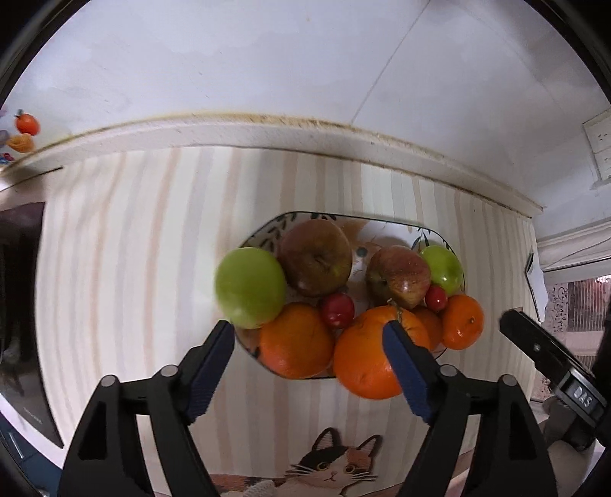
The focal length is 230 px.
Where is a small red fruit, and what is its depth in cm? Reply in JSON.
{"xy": [337, 310], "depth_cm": 17.9}
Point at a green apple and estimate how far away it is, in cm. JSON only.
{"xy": [250, 293], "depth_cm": 15.5}
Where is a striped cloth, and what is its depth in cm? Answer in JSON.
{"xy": [134, 249], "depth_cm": 20.6}
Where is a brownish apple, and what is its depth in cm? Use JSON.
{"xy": [315, 262], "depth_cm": 18.0}
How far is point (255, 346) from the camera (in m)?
0.19
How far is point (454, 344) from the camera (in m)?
0.21
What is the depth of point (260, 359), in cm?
19.0
